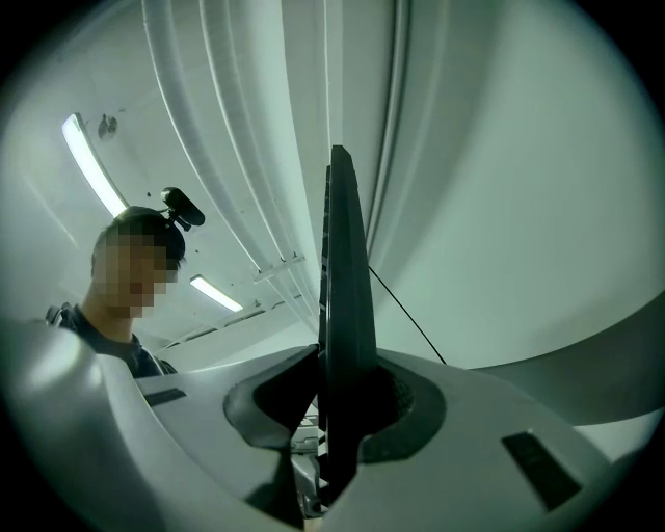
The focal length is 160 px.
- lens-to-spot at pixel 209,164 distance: 54.1 cm.
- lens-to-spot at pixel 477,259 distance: 41.8 cm.
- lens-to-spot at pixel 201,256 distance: 160.8 cm.
